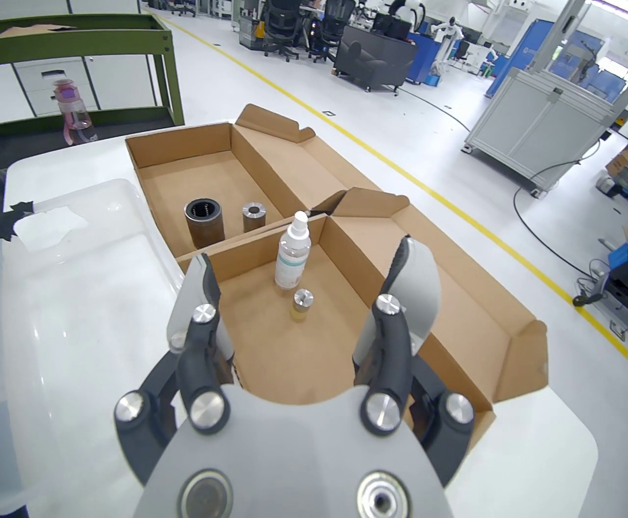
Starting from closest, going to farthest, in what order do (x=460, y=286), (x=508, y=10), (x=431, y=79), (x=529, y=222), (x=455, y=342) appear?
(x=455, y=342)
(x=460, y=286)
(x=529, y=222)
(x=431, y=79)
(x=508, y=10)

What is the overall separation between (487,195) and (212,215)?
240.1 centimetres

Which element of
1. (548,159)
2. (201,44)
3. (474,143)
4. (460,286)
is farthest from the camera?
(201,44)

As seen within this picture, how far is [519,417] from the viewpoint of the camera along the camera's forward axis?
303mm

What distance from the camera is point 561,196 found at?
2.23 m

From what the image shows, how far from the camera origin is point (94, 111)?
2.758 feet

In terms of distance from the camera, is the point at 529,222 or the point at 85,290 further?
the point at 529,222

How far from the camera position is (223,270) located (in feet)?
1.12

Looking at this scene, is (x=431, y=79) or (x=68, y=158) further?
(x=431, y=79)

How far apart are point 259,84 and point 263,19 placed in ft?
5.93

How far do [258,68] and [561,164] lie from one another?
3514 mm

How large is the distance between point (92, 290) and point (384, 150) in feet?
7.46

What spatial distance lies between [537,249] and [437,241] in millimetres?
1816

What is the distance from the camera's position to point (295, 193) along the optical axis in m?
0.41

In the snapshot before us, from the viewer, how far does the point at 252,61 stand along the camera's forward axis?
124.36 inches

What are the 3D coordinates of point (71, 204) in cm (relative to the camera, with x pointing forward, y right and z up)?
(29.3, -31.3, 5.9)

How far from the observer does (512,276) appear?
1354 millimetres

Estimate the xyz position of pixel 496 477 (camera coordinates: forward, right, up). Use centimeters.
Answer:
(25.3, 23.2, -28.0)

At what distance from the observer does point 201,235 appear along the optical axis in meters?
0.35

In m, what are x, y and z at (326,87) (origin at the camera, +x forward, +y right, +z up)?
(3.044, 0.245, 2.157)

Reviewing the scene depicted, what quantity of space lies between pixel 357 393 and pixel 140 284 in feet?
1.23

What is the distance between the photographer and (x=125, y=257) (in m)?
0.36

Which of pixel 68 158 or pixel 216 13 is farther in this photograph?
pixel 216 13
